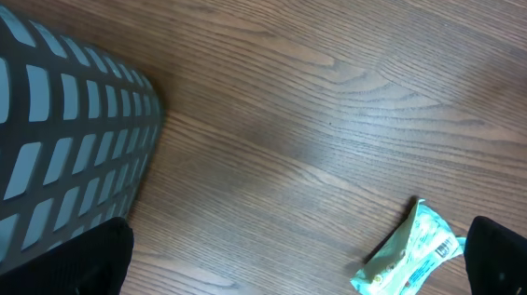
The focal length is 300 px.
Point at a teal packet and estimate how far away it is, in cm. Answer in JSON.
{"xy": [422, 244], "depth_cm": 32.4}
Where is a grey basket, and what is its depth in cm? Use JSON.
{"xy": [76, 110], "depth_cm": 16.3}
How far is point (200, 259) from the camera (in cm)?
35.4
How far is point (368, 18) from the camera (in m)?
0.339
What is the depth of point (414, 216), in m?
0.330
